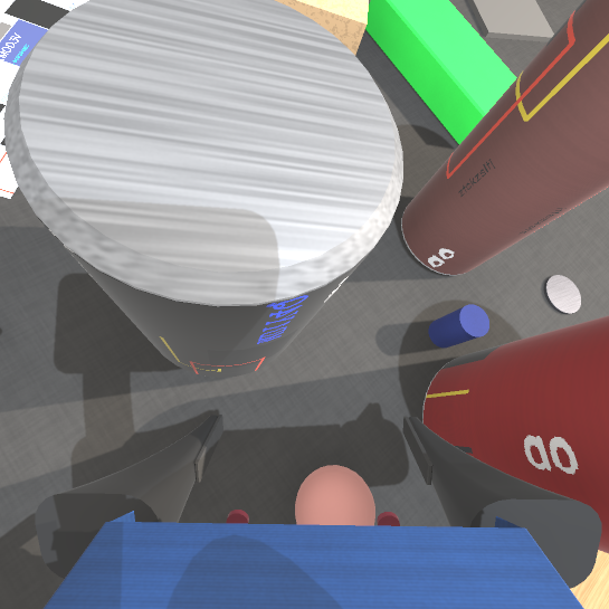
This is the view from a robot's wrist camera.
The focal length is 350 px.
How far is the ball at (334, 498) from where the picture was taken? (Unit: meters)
Roughly 0.122 m
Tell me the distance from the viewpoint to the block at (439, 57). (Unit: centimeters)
Roughly 21.9 cm
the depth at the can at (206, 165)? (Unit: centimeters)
Roughly 5.9 cm
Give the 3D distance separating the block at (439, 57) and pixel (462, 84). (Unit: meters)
Roughly 0.023 m
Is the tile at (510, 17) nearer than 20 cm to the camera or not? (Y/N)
N
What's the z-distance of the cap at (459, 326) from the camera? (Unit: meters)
Roughly 0.161 m
